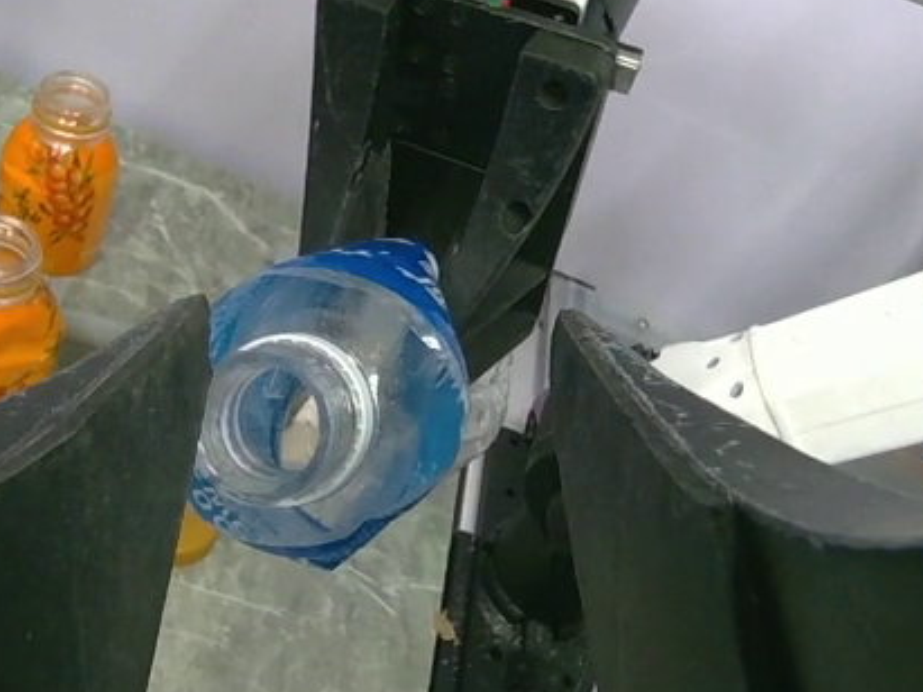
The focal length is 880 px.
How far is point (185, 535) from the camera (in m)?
0.419
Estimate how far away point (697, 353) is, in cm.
39.0
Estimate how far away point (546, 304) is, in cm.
69.1
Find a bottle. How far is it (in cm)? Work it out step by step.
Pixel: (61, 153)
Opposite edges: (1, 157), (116, 186)
Size in pixels = √((116 - 1)² + (186 - 157)²) = 119 px
Real size ≈ 6.2 cm
Distance = focal length × real size / size in pixels = 880 × 6.2 / 119 = 45.8 cm
